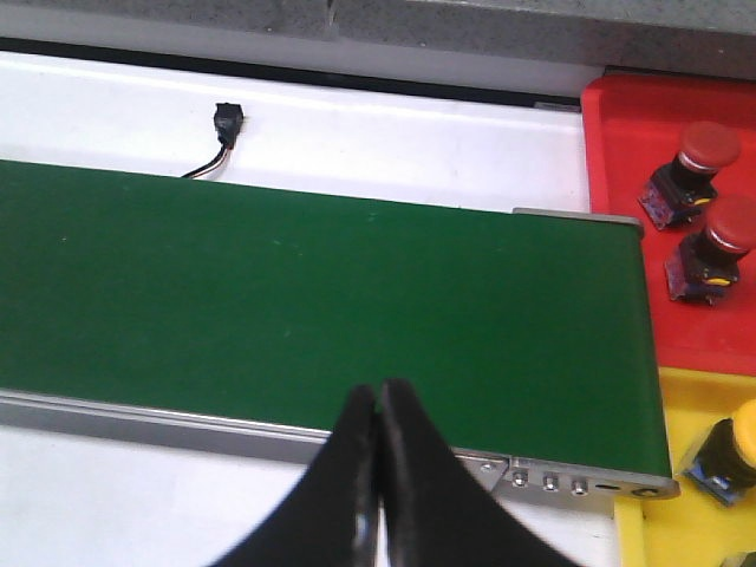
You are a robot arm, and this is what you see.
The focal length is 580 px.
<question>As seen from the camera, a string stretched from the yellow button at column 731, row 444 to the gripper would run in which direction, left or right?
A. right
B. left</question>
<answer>B</answer>
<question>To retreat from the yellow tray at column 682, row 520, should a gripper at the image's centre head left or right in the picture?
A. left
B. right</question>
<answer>A</answer>
